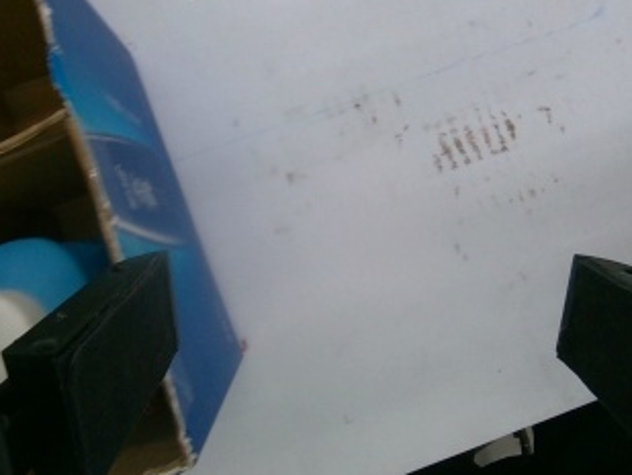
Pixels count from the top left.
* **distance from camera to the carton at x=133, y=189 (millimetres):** 221
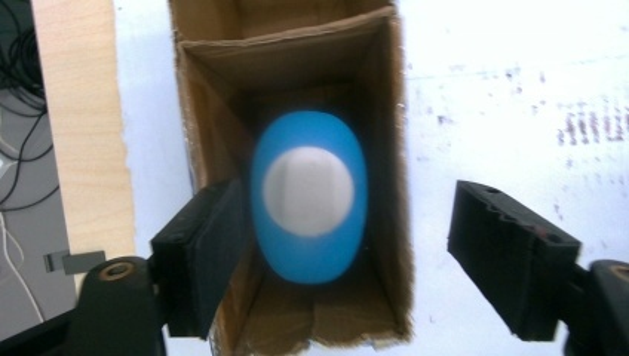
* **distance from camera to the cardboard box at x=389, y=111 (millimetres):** 154
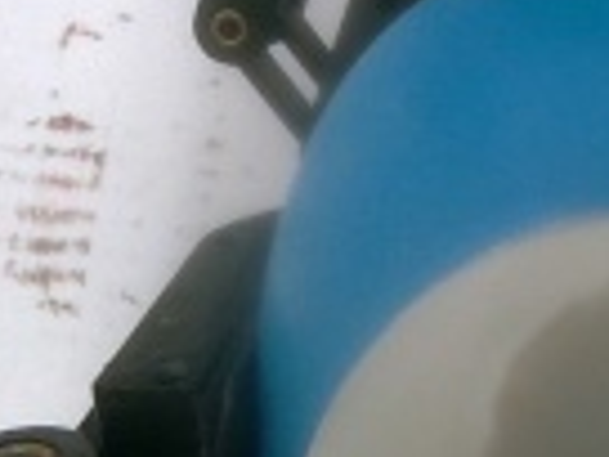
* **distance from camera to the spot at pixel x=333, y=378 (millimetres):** 72
